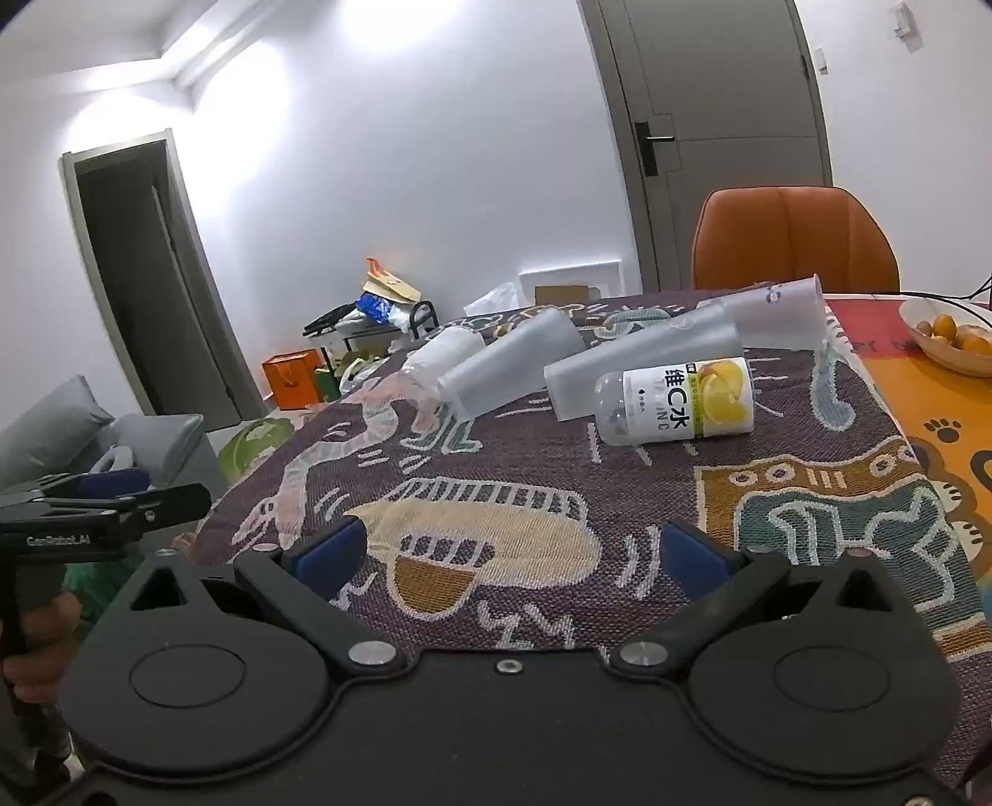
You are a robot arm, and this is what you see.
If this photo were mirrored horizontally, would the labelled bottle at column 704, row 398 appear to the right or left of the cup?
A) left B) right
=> A
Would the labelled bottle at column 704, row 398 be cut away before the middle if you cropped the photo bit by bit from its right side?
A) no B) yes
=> B
